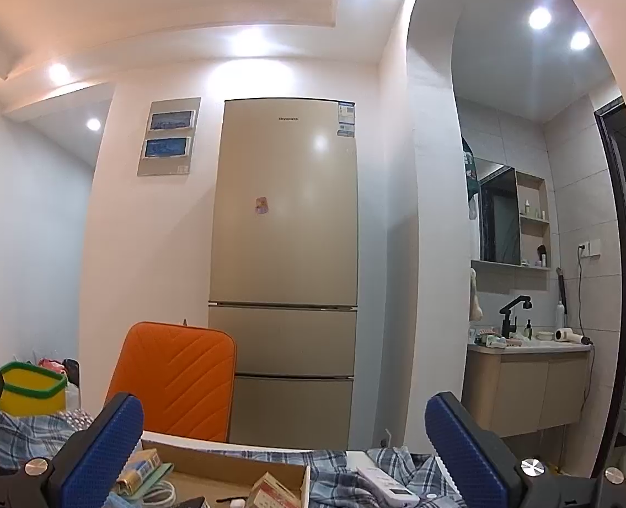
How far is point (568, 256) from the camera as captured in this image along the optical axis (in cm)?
171.1

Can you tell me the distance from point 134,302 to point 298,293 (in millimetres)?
1023

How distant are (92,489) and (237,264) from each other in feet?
3.71

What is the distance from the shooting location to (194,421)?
64.4cm

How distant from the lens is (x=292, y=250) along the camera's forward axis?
1189mm

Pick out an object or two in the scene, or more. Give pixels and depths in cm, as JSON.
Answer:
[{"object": "white remote", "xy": [388, 485], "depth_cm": 33.7}]

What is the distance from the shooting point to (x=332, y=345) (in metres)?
1.15

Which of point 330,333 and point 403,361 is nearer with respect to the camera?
point 330,333

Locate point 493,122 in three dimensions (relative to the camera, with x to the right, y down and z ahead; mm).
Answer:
(1215, -914, 1922)

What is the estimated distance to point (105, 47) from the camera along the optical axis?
5.137ft

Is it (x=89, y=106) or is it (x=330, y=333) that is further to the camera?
(x=89, y=106)

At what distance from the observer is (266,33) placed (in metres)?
1.68

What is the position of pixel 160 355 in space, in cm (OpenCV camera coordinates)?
(-36.7, 24.0, 73.2)

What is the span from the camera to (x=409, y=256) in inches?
55.24

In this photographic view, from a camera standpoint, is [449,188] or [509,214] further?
[509,214]

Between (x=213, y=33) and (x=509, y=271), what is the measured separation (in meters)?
2.22

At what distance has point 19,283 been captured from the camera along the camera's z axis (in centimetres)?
219.3

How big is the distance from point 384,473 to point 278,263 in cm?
85.2
